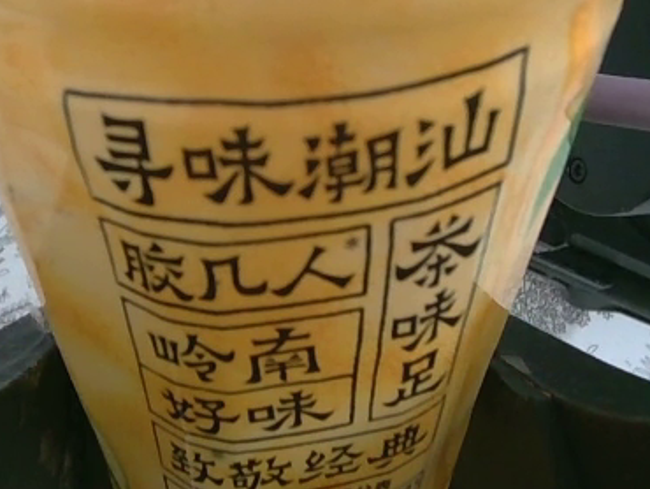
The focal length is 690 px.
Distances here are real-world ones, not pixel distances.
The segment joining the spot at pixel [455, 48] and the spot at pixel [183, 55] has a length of 20 mm.
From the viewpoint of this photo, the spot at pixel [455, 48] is 50 mm away.
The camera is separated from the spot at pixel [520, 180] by 63 mm.
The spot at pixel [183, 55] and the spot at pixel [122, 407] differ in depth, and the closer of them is the spot at pixel [183, 55].
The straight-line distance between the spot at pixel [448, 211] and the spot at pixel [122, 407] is 43 mm.
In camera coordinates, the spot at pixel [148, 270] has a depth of 60 mm.
